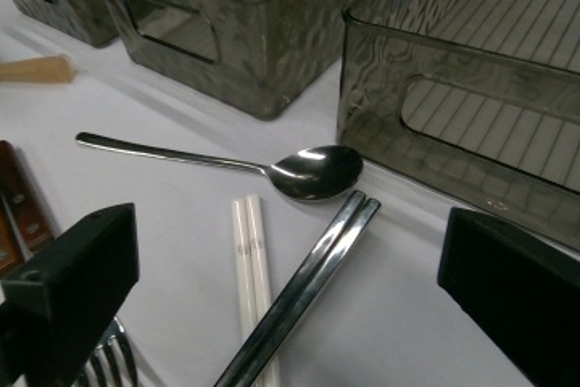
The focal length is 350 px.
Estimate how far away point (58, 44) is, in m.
0.321
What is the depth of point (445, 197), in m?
0.178
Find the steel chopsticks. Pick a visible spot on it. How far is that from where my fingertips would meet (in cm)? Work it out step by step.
Where the fingertips would meet: pixel (280, 214), depth ≈ 11.2 cm
Steel chopsticks: pixel (298, 297), depth ≈ 15.0 cm
Forward = object depth - fingertip depth = 15.0 - 11.2 = 3.8 cm
Right of the fingertips ≈ 1.1 cm
Down from the fingertips ≈ 3.8 cm
Total distance = √(forward² + right² + down²) = √(3.8² + 1.1² + 3.8²) = 5.5 cm
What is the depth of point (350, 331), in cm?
14.3
